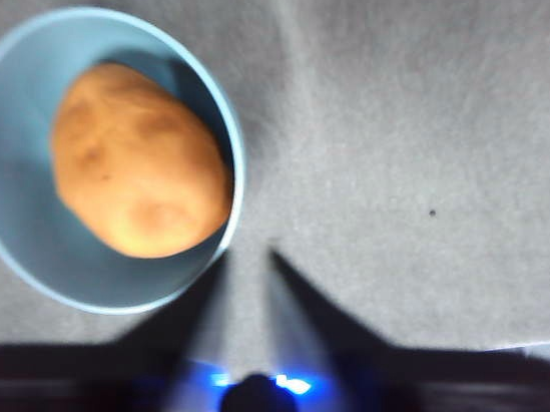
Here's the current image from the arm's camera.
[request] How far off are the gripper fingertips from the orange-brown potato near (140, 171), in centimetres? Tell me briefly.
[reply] Around 5.4 centimeters to the orange-brown potato near (140, 171).
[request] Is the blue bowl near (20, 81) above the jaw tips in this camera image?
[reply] Yes.
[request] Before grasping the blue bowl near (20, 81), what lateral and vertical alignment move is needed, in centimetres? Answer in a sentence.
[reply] Move 9.8 centimeters to the left and 3.8 centimeters up.
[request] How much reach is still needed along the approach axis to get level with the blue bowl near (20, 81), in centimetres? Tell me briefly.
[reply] Still 7.7 centimeters.
